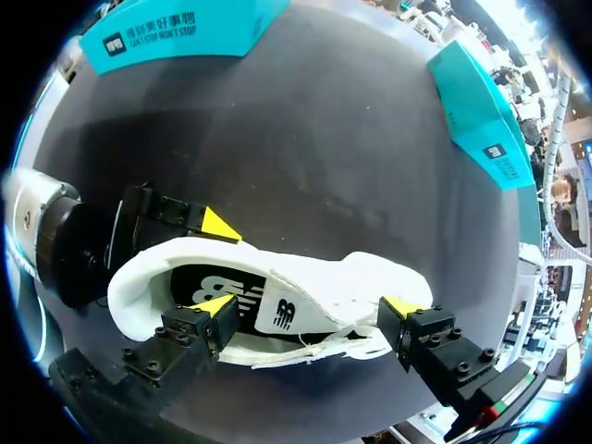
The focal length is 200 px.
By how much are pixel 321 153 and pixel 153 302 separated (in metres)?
0.216

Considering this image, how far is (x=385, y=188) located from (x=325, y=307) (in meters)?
0.195

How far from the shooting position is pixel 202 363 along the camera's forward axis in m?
0.056

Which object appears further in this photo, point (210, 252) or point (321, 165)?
point (321, 165)

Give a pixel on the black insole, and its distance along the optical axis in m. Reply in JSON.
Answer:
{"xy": [203, 281], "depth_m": 0.130}

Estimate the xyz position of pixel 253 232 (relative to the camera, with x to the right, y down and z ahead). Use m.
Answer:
(-0.055, 0.005, 0.189)

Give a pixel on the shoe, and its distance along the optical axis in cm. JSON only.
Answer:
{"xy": [315, 277], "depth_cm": 10.2}

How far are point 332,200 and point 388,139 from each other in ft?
0.440

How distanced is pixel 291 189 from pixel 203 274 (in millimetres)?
122

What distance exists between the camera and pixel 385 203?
23.3 centimetres

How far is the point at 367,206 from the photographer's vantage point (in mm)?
226

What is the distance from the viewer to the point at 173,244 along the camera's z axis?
9.3 centimetres

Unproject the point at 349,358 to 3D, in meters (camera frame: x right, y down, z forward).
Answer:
(0.052, 0.171, 0.209)

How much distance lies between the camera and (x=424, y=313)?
0.242ft

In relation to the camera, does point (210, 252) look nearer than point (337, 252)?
Yes

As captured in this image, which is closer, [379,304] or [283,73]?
[379,304]

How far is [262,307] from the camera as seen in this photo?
0.106 metres

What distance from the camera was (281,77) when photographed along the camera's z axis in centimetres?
20.5

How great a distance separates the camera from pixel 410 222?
9.60 inches
